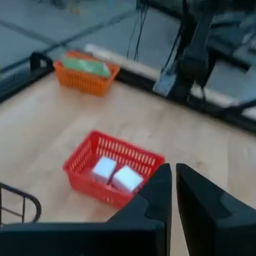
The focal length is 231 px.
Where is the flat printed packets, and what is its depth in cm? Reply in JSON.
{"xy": [88, 67], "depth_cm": 60.8}
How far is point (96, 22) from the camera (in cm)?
358.0
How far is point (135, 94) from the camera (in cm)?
68.8
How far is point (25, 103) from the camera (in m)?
0.530
